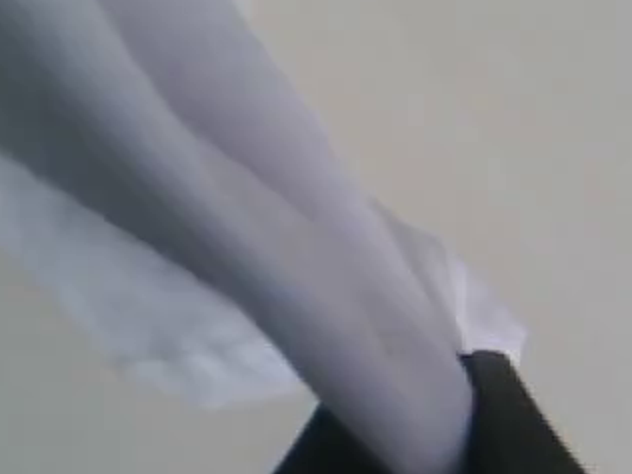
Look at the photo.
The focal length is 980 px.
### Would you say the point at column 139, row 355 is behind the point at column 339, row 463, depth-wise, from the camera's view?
yes

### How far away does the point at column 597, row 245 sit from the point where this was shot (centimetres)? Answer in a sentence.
It's 26.6 cm away.

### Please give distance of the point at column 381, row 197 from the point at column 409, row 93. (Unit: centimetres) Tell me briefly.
Approximately 2.9 cm.

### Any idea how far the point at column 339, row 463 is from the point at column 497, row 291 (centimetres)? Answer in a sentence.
The distance is about 18.4 cm.

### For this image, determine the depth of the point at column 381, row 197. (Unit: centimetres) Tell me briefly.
26.5 cm or so.

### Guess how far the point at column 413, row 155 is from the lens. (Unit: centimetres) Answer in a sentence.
The depth is 26.3 cm.

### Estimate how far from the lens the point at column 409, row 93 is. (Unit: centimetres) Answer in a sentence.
The point at column 409, row 93 sits about 26.1 cm away.

